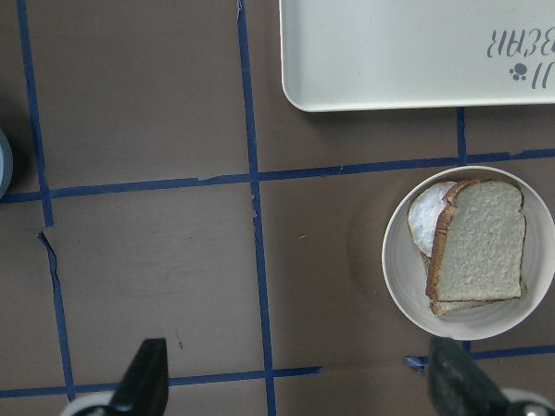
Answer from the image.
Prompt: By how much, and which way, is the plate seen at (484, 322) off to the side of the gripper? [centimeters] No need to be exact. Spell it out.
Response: twenty-five centimetres right

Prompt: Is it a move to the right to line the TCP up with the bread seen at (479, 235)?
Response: yep

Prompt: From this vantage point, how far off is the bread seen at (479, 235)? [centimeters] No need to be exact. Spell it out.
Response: forty-six centimetres

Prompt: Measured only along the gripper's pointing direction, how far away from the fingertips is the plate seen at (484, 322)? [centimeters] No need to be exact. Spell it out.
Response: thirty-three centimetres

